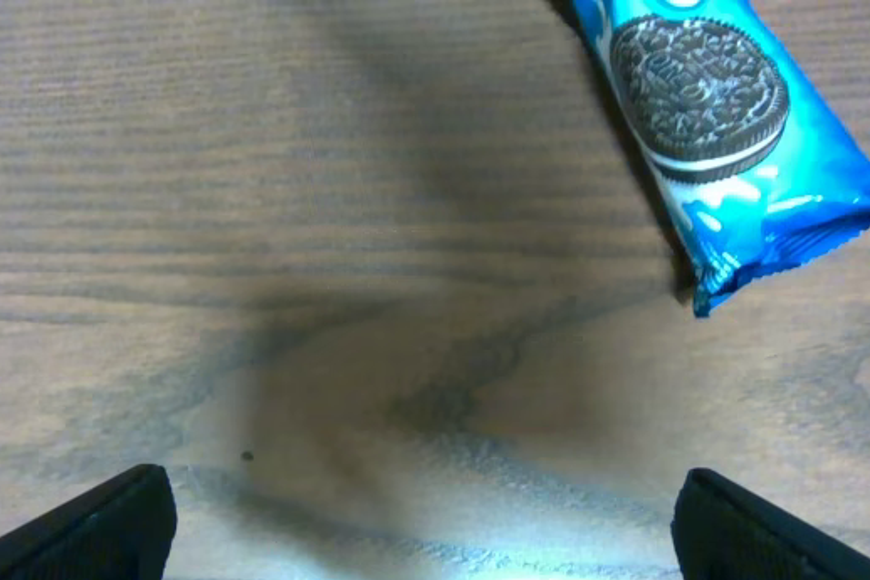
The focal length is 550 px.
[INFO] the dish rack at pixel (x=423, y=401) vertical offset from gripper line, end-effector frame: no dish rack in this image
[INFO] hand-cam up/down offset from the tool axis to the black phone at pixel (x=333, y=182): not in the image
